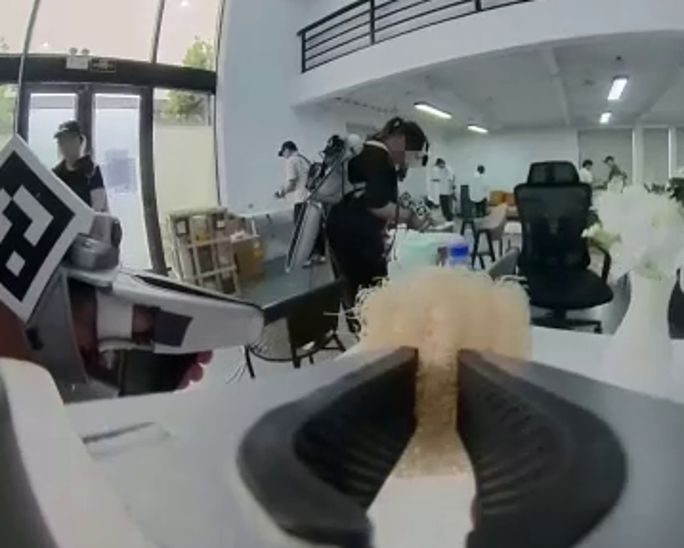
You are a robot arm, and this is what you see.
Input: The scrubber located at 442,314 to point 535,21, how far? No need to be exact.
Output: It's about 320 cm.
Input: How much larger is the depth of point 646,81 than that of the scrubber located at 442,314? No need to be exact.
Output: About 166 cm further away.
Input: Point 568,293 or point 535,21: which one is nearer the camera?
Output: Point 568,293 is in front.
